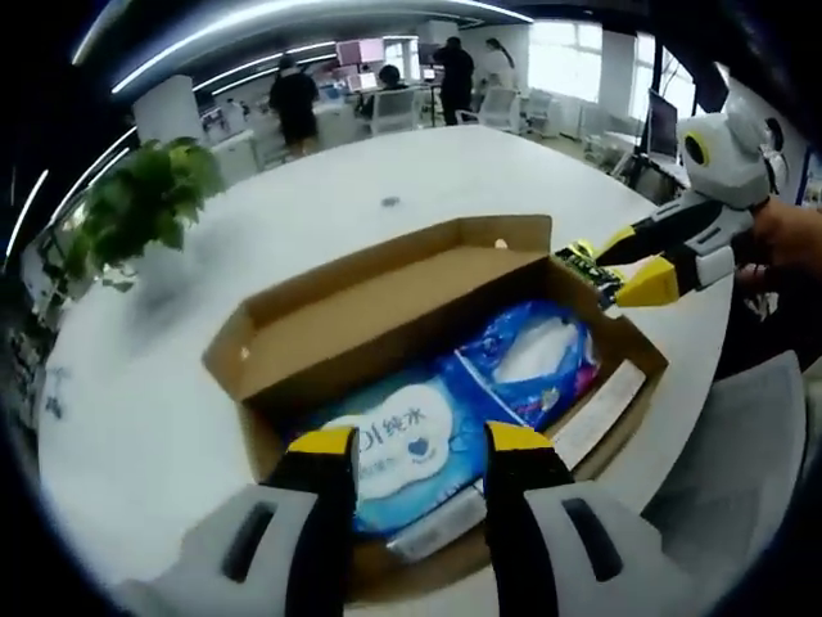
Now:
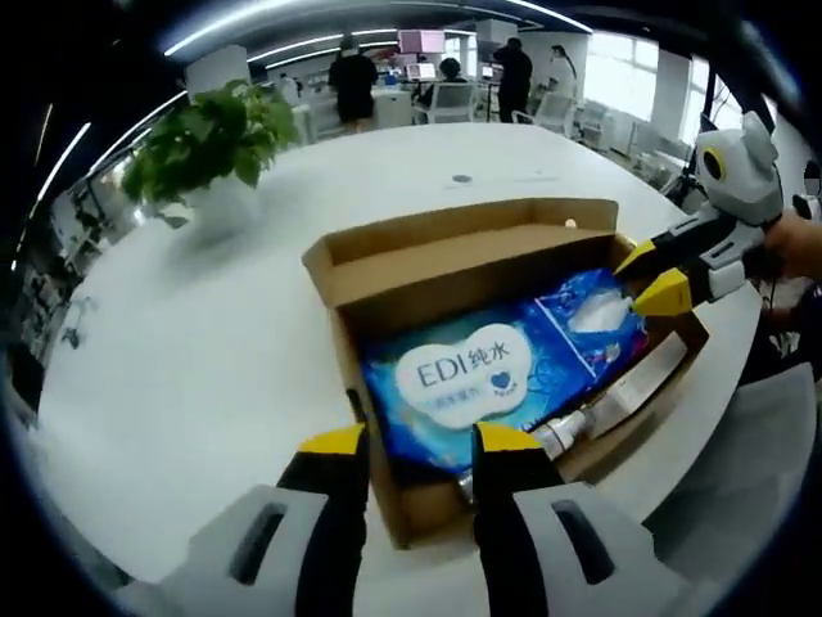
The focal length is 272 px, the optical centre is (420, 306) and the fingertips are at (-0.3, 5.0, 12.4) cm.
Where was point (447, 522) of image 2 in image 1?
[380, 579]
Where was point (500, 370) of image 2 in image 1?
[417, 437]
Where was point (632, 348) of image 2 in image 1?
[575, 389]
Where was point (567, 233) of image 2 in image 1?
[494, 261]
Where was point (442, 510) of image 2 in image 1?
[376, 566]
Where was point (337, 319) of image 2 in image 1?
[244, 412]
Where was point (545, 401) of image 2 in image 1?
[470, 462]
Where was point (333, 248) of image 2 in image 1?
[252, 312]
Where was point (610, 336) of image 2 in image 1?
[545, 381]
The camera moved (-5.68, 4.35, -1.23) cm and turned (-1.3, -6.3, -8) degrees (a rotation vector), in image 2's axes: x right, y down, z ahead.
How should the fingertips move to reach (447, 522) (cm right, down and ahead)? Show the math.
Same point in image 1: (380, 579)
Lens distortion: too large to triangulate
Depth by eye ≈ 14.5 cm
Right of the camera ≈ 1.9 cm
Down from the camera ≈ 15.1 cm
From the fingertips = (right, down, depth) − fingertips = (1.9, 15.1, 14.5) − (-0.3, 5.0, 12.4) = (2.2, 10.1, 2.1) cm
Between the fingers? no
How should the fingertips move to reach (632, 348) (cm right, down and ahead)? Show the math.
Same point in image 1: (575, 389)
Lens distortion: too large to triangulate
Depth by eye ≈ 20.0 cm
Right of the camera ≈ 20.3 cm
Down from the camera ≈ 4.1 cm
From the fingertips = (right, down, depth) − fingertips = (20.3, 4.1, 20.0) − (-0.3, 5.0, 12.4) = (20.6, -0.9, 7.6) cm
Between the fingers? no
